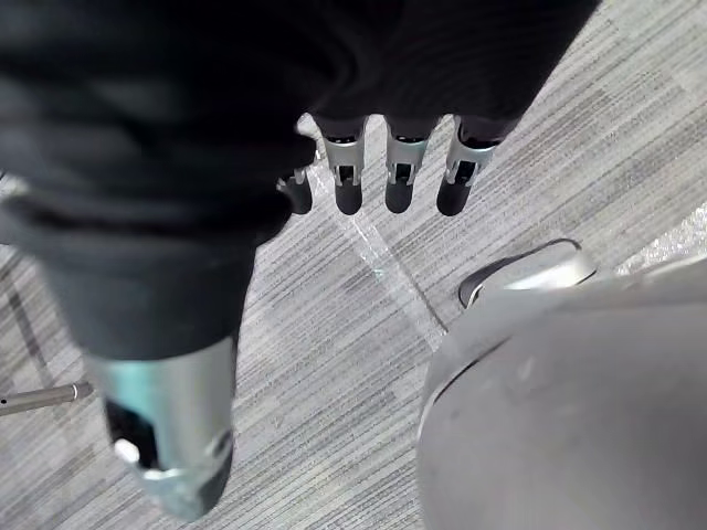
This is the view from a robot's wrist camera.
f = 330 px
Input: Give the 3D distance separating point <675, 77> and point <545, 459>. Reply in plain English.
Output: Just about 65.6 centimeters.
Input: nearer the camera? point <545, 459> or point <392, 480>
Reply in plain English.
Output: Point <545, 459> is closer.
Input: Report the depth difference of point <621, 33> with respect to point <527, 315>. Reply in plain English.
Output: My estimate is 32.9 centimeters.
Input: Would you say point <383, 67> or point <675, 77> is farther from the camera? Reply in plain English.
Output: That's point <675, 77>.
